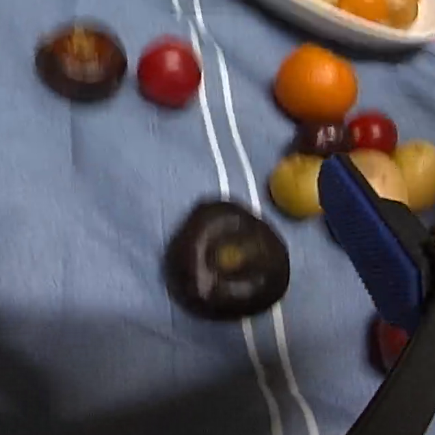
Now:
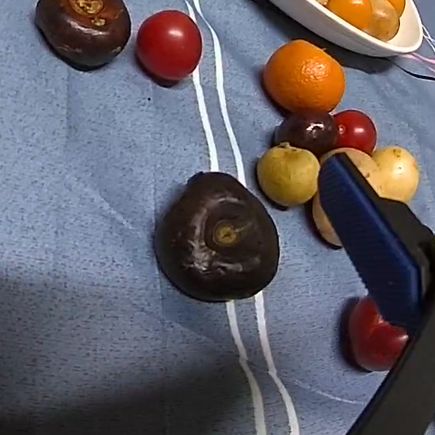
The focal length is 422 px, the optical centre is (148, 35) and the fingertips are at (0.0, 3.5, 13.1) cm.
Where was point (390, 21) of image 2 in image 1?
[407, 8]
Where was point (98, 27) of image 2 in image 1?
[93, 66]
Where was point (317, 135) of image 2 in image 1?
[328, 142]
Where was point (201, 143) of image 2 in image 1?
[209, 165]
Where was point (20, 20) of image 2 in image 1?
[23, 65]
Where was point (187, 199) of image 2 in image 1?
[189, 225]
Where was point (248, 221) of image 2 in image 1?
[253, 240]
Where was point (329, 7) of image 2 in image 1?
[339, 5]
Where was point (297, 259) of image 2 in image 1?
[319, 270]
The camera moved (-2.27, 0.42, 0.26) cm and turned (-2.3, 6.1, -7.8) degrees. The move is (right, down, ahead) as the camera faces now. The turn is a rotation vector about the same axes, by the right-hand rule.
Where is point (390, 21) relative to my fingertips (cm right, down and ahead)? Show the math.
In image 1: (407, 8)
Lens distortion: too large to triangulate
Depth ~ 29.2 cm
Right of the camera ~ 19.0 cm
Down from the camera ~ -1.1 cm
From the fingertips = (right, down, depth) - fingertips = (19.0, -1.1, 29.2) - (0.0, 3.5, 13.1) = (19.0, -4.6, 16.1) cm
Between the fingers? no
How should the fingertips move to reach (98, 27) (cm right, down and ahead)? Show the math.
In image 1: (93, 66)
Lens distortion: small
Without the rotation = (93, 66) rotated by (2.3, -6.1, 7.8) degrees = (44, 39)
Disparity in x = 44 - 98 = -54 px
Pixels from centre = 44 - 148 = -104 px
Depth = (focal length * move right - pixels from centre * move ahead) / disparity = (422 * (-2.27) - (-104) * 0.26) / (-54) = (-957.94 - (-27.04)) / (-54) = -930.9 / (-54) = 17.2 cm
Right of the camera = (x - centre x) * depth / focal length = (98 - 148) * 17.2 / 422 = -2.0 cm
Down from the camera = (y - centre y) * depth / focal length = (27 - 35) * 17.2 / 422 = -0.3 cm
From the fingertips = (right, down, depth) - fingertips = (-2.0, -0.3, 17.2) - (0.0, 3.5, 13.1) = (-2.0, -3.8, 4.1) cm
Between the fingers? no
